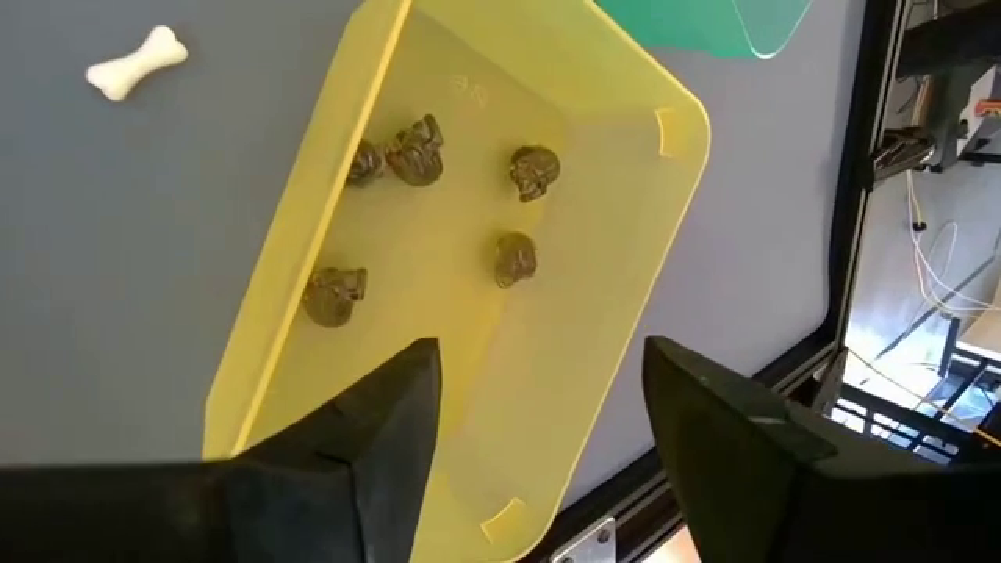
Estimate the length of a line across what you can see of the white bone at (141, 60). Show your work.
Actual size: about 2.5 cm
Endpoints: (97, 89), (178, 37)
Size in pixels = sqrt((178 - 97)^2 + (89 - 37)^2) = 96 px
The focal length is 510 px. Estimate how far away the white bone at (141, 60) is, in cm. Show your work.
Depth = focal length * actual size / size in pixels = 510 * 2.5 / 96 = 13.3 cm
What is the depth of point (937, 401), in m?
3.36
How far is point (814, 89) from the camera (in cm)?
34.1
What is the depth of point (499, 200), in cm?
22.1
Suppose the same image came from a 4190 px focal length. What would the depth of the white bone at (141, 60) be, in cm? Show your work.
Depth = focal length * actual size / size in pixels = 4190 * 2.5 / 96 = 109.1 cm
